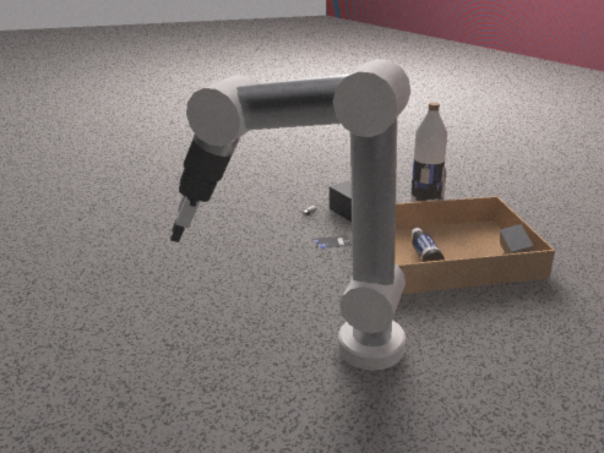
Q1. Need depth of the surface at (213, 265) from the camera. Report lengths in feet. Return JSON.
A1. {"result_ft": 4.2}

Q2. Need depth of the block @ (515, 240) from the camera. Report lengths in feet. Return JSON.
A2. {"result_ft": 4.0}

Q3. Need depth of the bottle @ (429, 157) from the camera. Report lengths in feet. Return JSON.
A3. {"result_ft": 4.7}

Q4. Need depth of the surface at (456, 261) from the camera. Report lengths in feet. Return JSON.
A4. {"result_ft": 3.7}

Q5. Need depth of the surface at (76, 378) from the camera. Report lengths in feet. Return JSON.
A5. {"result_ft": 3.2}

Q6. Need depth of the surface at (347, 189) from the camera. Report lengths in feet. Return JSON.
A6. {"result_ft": 4.9}

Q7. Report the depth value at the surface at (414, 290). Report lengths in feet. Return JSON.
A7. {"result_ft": 3.8}

